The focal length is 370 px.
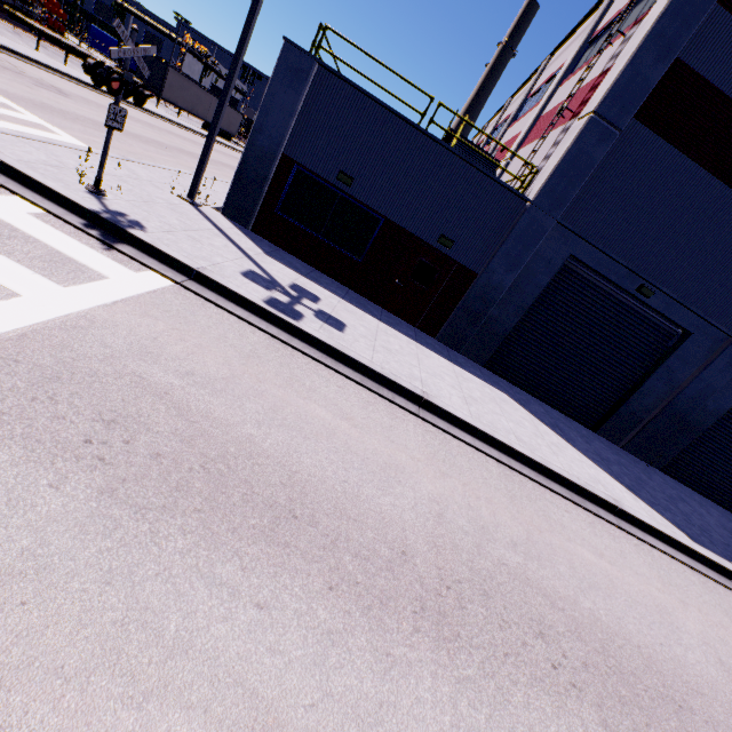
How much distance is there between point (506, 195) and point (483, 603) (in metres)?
10.6

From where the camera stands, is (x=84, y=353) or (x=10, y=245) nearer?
(x=84, y=353)

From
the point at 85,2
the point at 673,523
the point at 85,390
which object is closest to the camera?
the point at 85,390

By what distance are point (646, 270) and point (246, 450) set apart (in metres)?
12.9

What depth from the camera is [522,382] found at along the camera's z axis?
13.3m

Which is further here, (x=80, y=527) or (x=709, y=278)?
(x=709, y=278)

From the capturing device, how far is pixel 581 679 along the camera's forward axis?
3.80m

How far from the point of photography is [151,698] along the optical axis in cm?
208

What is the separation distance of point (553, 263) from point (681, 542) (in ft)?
26.0

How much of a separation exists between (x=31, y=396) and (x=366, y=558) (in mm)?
3430

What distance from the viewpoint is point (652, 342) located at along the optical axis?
40.6 feet

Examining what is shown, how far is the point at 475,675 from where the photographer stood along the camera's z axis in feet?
10.6

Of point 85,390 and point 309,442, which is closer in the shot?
point 85,390

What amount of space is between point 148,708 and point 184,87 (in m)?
46.2

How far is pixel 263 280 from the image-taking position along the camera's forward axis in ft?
27.0

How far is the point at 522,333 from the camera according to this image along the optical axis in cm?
1261

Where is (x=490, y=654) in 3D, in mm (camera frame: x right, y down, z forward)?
(1180, 2746, 3480)

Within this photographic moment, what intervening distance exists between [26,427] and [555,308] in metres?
13.2

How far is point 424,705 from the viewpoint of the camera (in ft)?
9.20

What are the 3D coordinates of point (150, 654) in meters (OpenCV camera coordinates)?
(-1.31, 1.76, 2.23)

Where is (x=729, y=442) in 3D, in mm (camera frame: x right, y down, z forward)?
(13379, 2802, 13484)

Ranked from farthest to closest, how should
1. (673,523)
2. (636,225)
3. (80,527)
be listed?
(636,225), (673,523), (80,527)

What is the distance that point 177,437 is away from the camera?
3703 millimetres
